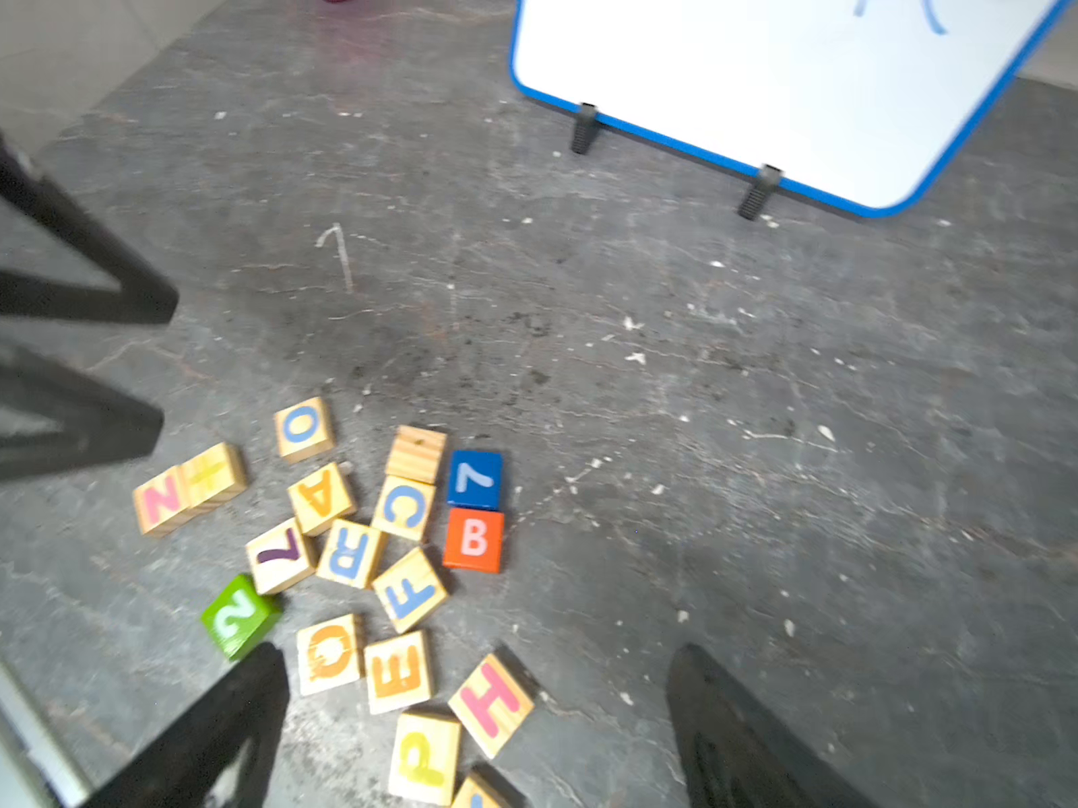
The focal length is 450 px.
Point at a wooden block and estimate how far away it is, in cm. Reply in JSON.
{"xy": [399, 683], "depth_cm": 22.3}
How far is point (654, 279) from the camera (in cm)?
31.2
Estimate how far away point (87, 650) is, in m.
0.260
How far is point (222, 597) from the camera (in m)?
0.247
